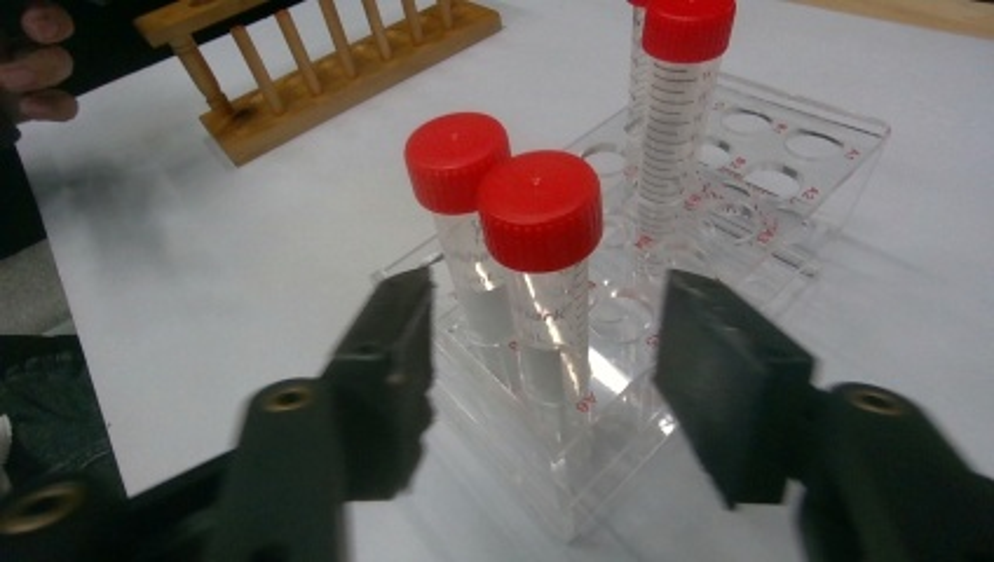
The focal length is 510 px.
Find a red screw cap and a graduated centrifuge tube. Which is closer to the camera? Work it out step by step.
Red screw cap: pixel (688, 24), depth ≈ 11.7 cm
Graduated centrifuge tube: pixel (540, 190), depth ≈ 8.4 cm
Depths: 8.4 < 11.7
Answer: graduated centrifuge tube
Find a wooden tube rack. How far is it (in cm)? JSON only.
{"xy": [254, 122], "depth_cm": 35.5}
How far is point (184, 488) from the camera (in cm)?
6.2
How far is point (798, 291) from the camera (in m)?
0.213
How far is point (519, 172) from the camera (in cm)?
8.8
